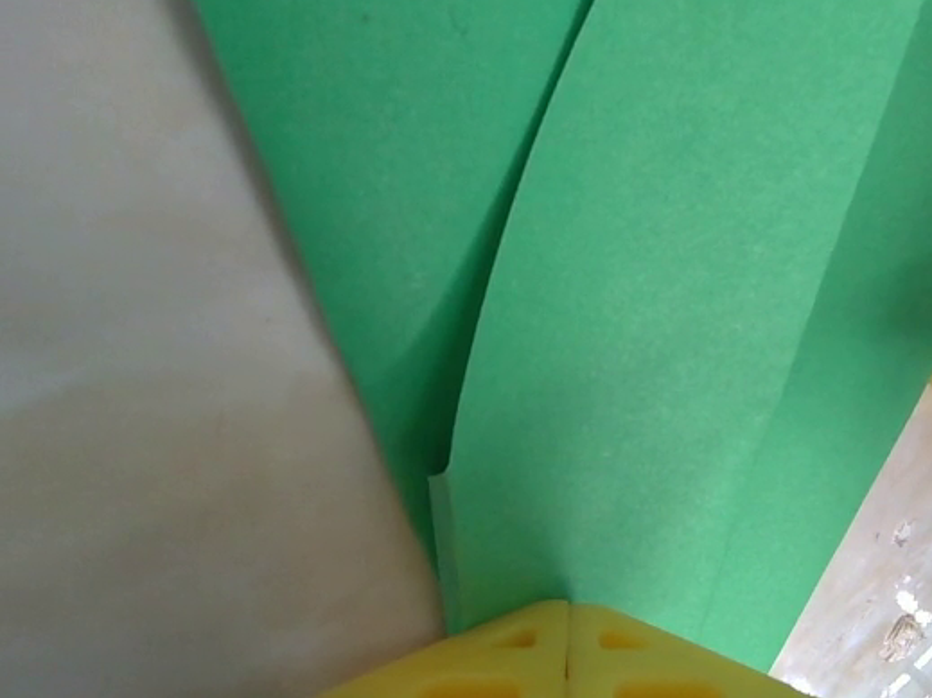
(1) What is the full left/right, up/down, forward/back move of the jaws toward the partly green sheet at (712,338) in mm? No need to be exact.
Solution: right by 17, up by 39 and forward by 10
